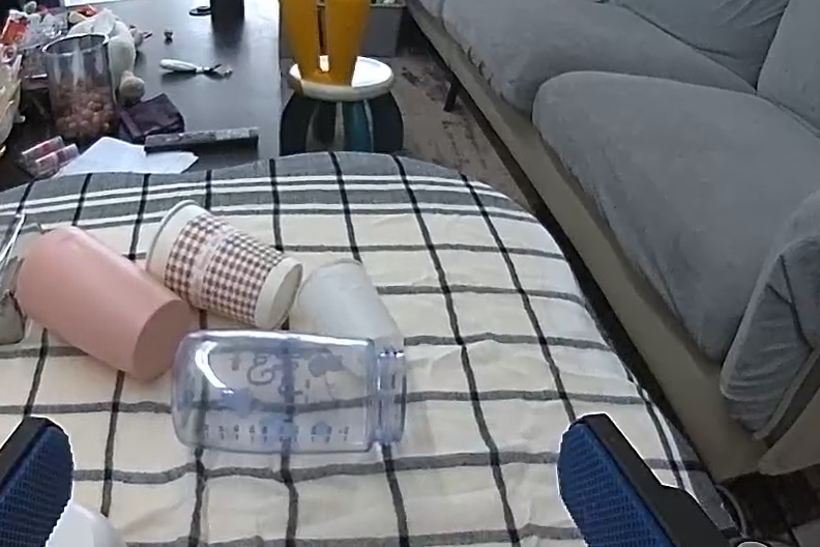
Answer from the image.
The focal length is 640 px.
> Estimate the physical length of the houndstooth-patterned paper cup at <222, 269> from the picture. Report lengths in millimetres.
Around 104 millimetres
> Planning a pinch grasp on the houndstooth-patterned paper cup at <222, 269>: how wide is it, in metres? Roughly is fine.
Around 0.06 metres
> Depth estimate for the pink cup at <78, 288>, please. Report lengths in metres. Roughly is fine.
Around 0.39 metres
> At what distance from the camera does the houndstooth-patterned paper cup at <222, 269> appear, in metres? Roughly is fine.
Around 0.42 metres
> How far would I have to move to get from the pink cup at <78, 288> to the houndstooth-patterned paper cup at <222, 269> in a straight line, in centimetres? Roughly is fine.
Around 10 centimetres
